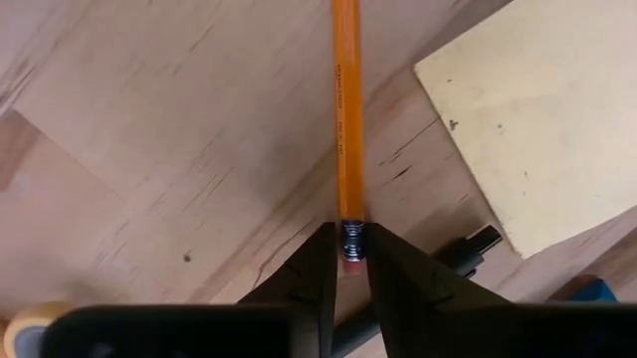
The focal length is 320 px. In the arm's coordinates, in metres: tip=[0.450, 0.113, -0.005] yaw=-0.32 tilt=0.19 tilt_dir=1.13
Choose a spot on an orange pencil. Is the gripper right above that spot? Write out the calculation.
Orange pencil: pixel (347, 119)
Going straight down, the gripper lands at: (355, 234)
Error right in the image ≈ -0.003 m
Error up in the image ≈ 0.038 m
Image right, in the arm's axes = (cos(yaw), sin(yaw)) = (cos(-0.32), sin(-0.32)) = (0.949, -0.315)
Image up, in the arm's axes = (-sin(yaw), cos(yaw)) = (0.315, 0.949)
Move = error right × image right + error up × image up = -0.003 × (0.949, -0.315) + 0.038 × (0.315, 0.949) = (0.009, 0.037) m
Goal = tip + move = (0.450, 0.113) + (0.009, 0.037) = (0.459, 0.150) m
Length of the move = √(0.009² + 0.037²) = 0.038 m
Lined up (within 0.02 m)? 0.038 ≥ 0.02, so no
